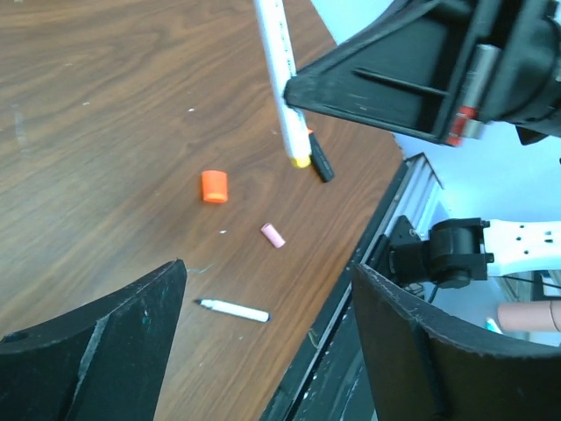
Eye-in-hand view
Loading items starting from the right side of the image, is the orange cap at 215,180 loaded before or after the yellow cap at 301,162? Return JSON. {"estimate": "after"}
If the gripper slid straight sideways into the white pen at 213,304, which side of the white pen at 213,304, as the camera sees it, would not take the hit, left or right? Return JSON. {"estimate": "left"}
